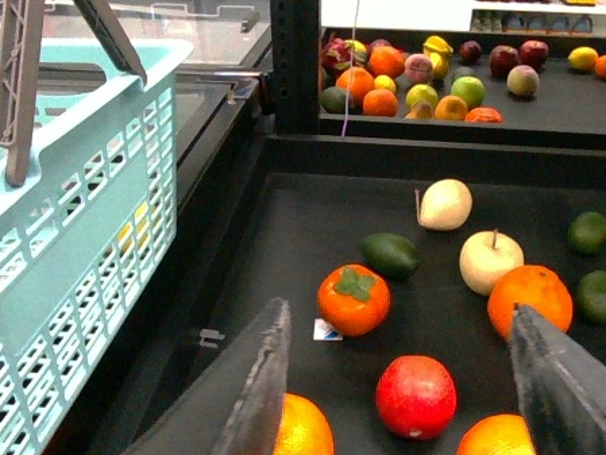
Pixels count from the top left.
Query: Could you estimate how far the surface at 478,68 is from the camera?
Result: About 1537 mm.
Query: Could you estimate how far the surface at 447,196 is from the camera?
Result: About 817 mm.
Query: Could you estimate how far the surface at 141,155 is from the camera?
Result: About 421 mm.
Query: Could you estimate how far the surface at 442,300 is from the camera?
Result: About 713 mm.
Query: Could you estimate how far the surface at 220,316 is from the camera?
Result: About 700 mm.
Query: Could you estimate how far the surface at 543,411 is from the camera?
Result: About 86 mm.
